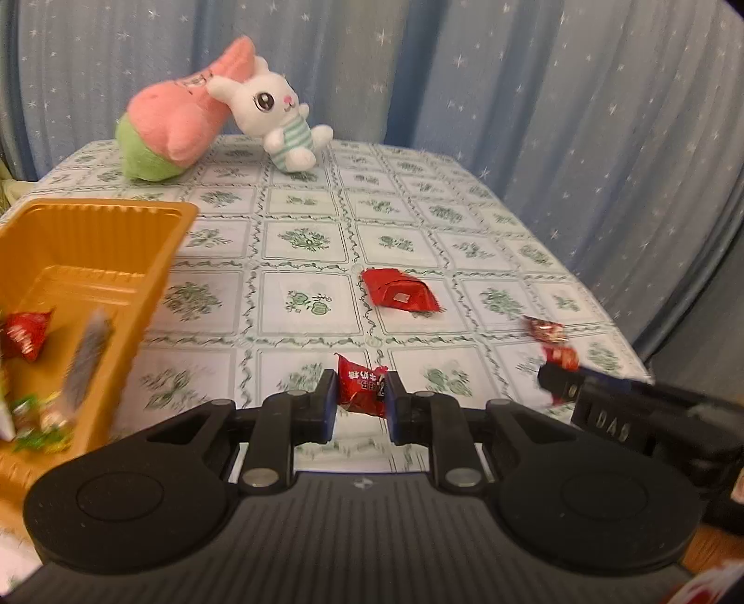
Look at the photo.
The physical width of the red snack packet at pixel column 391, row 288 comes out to 3.1 cm.
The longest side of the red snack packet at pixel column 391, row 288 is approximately 6.2 cm.
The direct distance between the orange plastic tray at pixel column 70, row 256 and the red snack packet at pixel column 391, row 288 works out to 31.5 cm.
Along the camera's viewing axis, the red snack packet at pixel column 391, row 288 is 29.7 cm out.
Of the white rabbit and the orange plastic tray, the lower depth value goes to the orange plastic tray.
